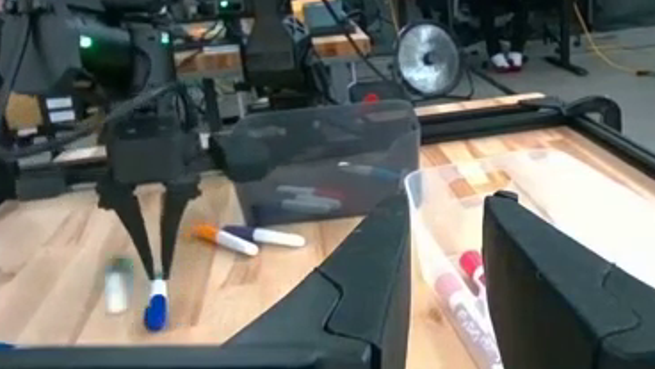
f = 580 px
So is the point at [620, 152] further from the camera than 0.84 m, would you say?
no
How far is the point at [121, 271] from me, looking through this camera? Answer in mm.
The point at [121, 271] sits about 548 mm away.
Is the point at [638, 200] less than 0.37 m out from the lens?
no
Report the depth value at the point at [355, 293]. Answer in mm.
The depth is 69 mm.
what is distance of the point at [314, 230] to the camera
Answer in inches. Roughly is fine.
Depth: 23 in.
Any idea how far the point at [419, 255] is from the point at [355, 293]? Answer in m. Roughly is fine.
roughly 0.44 m
